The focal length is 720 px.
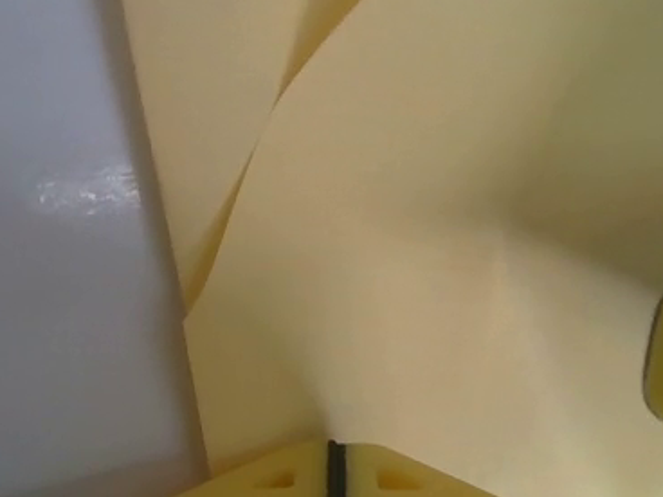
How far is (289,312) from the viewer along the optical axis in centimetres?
9.2

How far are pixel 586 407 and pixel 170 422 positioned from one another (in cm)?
7.3

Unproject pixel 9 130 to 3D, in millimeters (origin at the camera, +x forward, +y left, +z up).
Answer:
(72, 33, 12)

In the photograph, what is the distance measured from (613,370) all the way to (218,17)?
87 millimetres

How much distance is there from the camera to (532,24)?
110mm

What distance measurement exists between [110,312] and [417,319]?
0.043 meters

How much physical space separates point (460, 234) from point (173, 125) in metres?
0.045

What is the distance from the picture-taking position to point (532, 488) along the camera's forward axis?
0.392 ft

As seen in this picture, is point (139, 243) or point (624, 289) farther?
point (624, 289)

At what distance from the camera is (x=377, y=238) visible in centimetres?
9.7

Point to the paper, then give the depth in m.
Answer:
[510, 144], 0.110 m

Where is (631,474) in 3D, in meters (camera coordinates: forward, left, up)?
(0.131, -0.055, -0.041)

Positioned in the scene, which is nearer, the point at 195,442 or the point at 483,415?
the point at 195,442

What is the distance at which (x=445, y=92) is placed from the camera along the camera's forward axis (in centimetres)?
10.1

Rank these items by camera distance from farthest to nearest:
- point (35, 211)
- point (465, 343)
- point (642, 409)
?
1. point (642, 409)
2. point (465, 343)
3. point (35, 211)

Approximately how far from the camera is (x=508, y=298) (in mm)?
111

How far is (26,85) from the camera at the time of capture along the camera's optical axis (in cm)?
7.3

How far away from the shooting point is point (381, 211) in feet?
0.317
